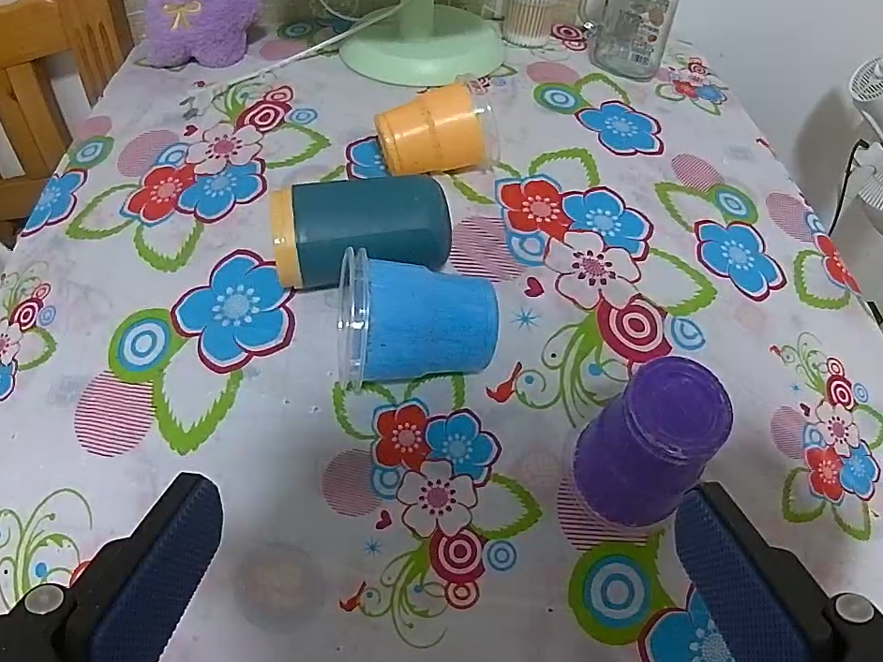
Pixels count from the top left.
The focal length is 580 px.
Please state how far the light blue cup seen at (421,316) has to travel left/right, up/down and forward/back, in directions relative to the camera, to get to the dark teal cup seen at (360,228).
A: right 3.9 cm; up 5.3 cm; forward 4.9 cm
B: left 3.9 cm; down 5.3 cm; forward 4.9 cm
C: right 3.9 cm; down 5.3 cm; forward 4.9 cm
D: left 3.9 cm; up 5.3 cm; forward 4.9 cm
Answer:
D
Moving the small cotton-swab pot seen at (530,7) horizontally to reach the dark teal cup seen at (360,228): right or left?
A: left
B: right
Answer:
A
With respect to the purple cup seen at (649,441), does the small cotton-swab pot seen at (530,7) appear down or up in the frame?
A: down
B: up
Answer:
B
Would getting the purple cup seen at (649,441) to the small cotton-swab pot seen at (530,7) involve moving it closer to the camera or farther from the camera?
A: closer
B: farther
Answer:
B
Someone wants to drag the purple cup seen at (649,441) to the orange cup seen at (436,128). Do they drag it right or left in the picture?
A: right
B: left
Answer:
B
With the camera as the reference point, is the orange cup seen at (436,128) closer or farther than the purple cup seen at (649,441)?
A: closer
B: farther
Answer:
B
Given a maximum jaw aperture of 5.7 cm, is the orange cup seen at (436,128) too wide to be grasped between the jaws?
A: No
B: Yes
Answer:
B
